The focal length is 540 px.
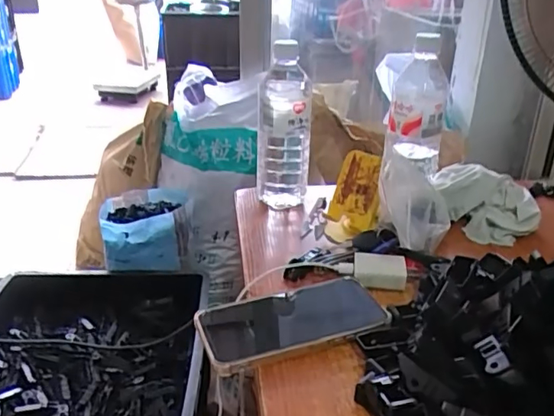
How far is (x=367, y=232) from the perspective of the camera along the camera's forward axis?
1.958ft

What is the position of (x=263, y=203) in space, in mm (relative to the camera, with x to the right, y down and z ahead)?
(-19, -7, 729)

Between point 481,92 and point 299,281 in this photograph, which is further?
point 481,92

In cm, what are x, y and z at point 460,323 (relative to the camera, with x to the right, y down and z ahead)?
(14.2, 8.9, 41.4)

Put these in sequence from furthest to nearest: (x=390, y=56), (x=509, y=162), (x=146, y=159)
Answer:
(x=509, y=162) > (x=390, y=56) > (x=146, y=159)

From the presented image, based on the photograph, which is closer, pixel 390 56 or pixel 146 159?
pixel 146 159

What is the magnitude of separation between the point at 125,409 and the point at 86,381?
9.7 cm

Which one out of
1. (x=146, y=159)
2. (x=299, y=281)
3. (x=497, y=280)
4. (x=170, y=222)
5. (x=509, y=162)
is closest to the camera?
(x=497, y=280)

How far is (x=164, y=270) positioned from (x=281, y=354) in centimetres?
70.4

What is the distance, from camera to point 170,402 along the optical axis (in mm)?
842

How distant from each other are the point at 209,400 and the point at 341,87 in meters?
0.862

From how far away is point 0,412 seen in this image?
2.670 feet

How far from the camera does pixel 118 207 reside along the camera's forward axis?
45.96 inches

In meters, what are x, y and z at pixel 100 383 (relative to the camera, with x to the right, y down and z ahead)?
(-0.287, 0.285, 0.875)

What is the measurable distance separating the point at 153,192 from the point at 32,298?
12.77 inches

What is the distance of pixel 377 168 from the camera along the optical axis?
598 mm

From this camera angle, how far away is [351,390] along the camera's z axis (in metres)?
0.413

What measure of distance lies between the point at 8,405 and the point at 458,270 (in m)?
0.713

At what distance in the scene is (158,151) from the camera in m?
1.314

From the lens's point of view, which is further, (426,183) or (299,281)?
(426,183)

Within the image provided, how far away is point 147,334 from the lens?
1.023 metres

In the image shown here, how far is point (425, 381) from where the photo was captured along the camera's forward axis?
0.368 meters

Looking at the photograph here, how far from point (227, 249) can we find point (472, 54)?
39.96 inches
